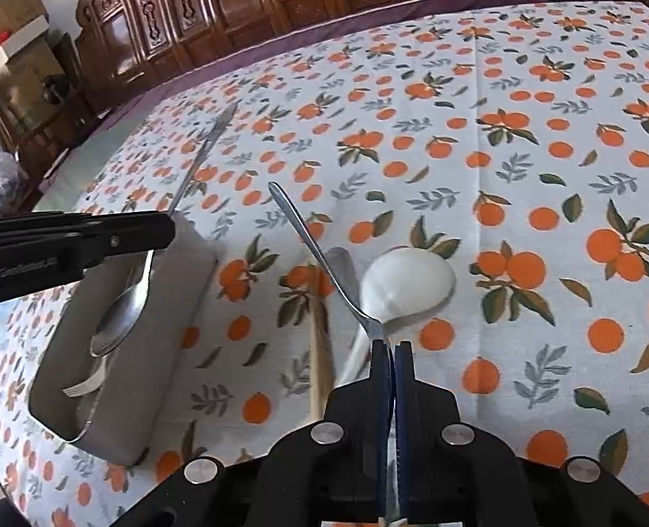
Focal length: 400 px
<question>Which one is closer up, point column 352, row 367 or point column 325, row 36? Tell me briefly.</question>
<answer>point column 352, row 367</answer>
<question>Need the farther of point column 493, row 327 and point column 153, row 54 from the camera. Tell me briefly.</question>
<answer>Point column 153, row 54 is farther.</answer>
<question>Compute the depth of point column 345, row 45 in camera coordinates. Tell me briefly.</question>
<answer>I'd say 595 millimeters.</answer>
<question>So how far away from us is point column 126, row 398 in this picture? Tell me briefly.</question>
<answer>Point column 126, row 398 sits about 247 millimeters away.</answer>
